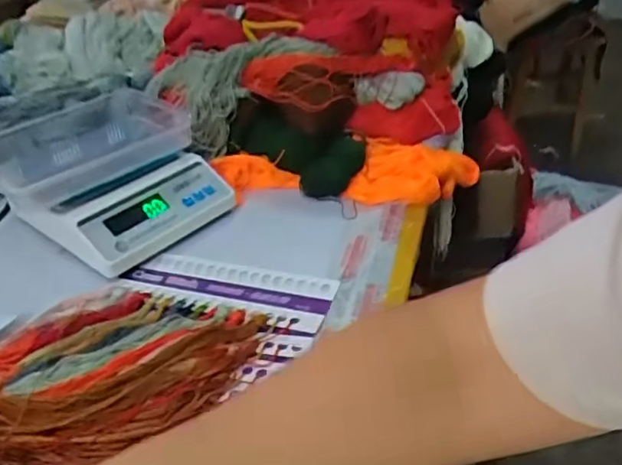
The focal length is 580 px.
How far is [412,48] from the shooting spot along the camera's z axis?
0.771 meters

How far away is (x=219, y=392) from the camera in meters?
0.485

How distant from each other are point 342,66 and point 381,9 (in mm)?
89

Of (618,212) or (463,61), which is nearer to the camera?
(618,212)

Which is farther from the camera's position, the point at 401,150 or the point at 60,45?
the point at 60,45

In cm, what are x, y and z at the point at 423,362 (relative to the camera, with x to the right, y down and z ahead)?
(5.7, 6.5, 29.1)

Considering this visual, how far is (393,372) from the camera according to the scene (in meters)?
0.285

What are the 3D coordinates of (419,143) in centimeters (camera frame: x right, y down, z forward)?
(14.2, -11.7, 75.8)

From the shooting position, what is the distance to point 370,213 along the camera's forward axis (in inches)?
27.93

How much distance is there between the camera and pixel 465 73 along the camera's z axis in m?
0.899

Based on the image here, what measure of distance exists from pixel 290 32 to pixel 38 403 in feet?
1.874

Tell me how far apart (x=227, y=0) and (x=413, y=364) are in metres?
0.729

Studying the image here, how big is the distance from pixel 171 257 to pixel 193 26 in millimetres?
373

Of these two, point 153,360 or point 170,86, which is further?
point 170,86

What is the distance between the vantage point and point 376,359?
0.946 ft

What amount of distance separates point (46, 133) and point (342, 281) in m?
0.445

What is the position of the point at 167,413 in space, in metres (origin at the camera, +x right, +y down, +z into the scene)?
(-0.113, 0.143, 0.455)

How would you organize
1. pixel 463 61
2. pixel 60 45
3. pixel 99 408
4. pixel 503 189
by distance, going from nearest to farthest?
pixel 99 408
pixel 463 61
pixel 60 45
pixel 503 189

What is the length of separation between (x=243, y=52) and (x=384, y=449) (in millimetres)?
629

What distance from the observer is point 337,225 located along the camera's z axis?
2.266 feet

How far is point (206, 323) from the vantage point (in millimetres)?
555

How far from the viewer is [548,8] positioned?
1479 millimetres

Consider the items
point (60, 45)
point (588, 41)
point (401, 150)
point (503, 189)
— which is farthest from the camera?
point (588, 41)
